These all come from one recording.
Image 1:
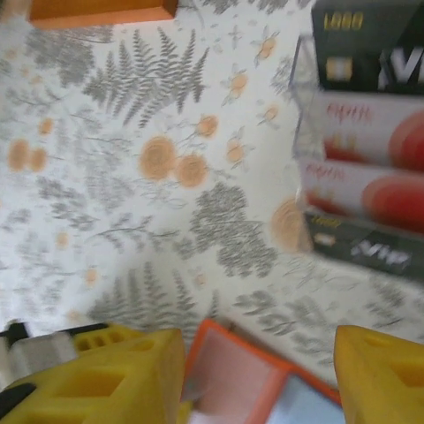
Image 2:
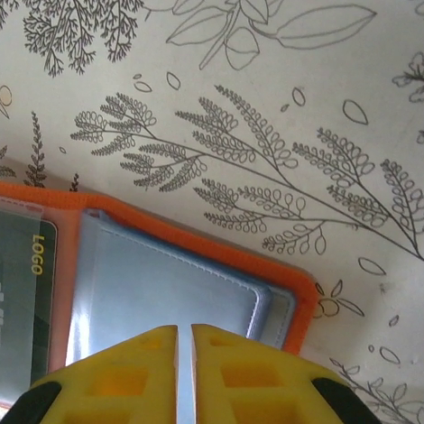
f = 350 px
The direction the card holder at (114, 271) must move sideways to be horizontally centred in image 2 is right.
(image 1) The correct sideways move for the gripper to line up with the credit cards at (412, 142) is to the right.
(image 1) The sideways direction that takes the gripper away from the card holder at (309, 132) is left.
